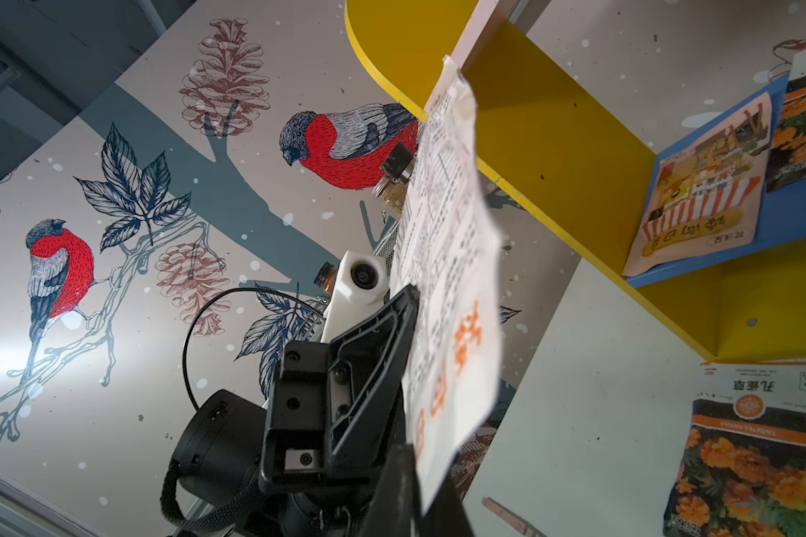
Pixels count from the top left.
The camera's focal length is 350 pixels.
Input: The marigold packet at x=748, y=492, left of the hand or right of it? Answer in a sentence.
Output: Aligning the TCP with the marigold packet at x=748, y=492 requires a shift to the right.
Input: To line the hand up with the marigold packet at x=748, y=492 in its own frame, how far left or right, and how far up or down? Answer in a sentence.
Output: Aligning the claw with the marigold packet at x=748, y=492 in the gripper's frame takes 28.3 centimetres to the right and 20.4 centimetres down.
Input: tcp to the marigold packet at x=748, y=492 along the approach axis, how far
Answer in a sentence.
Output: Along the gripper's pointing direction, the marigold packet at x=748, y=492 lies ahead of the fingertips by 12.1 centimetres.
